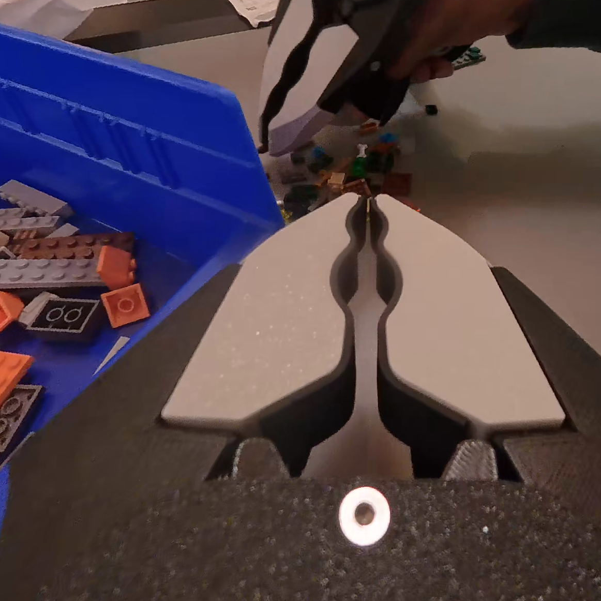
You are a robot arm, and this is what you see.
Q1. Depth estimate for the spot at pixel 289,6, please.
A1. 217 millimetres

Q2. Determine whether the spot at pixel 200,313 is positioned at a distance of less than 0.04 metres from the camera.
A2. no

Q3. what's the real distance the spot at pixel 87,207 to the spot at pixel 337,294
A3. 204 millimetres

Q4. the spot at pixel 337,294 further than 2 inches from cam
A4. yes

